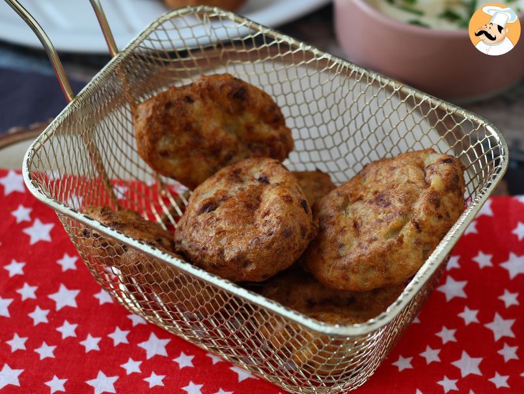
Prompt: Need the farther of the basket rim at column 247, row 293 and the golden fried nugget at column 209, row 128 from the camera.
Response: the golden fried nugget

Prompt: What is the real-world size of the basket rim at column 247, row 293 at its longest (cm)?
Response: roughly 13.1 centimetres

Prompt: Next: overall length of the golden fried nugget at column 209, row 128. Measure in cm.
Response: roughly 5.2 centimetres

